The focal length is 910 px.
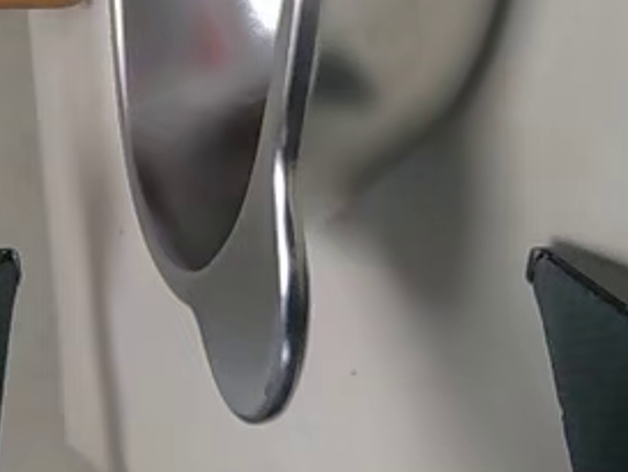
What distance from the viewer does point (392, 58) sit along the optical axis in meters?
0.11

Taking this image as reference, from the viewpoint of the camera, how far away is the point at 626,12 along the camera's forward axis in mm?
107

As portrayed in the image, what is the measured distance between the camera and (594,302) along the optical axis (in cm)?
9.2

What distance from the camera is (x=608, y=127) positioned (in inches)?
4.39

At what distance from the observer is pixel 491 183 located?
5.26 inches

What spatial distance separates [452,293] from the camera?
0.478 ft

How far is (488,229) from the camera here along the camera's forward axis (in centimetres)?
13.5
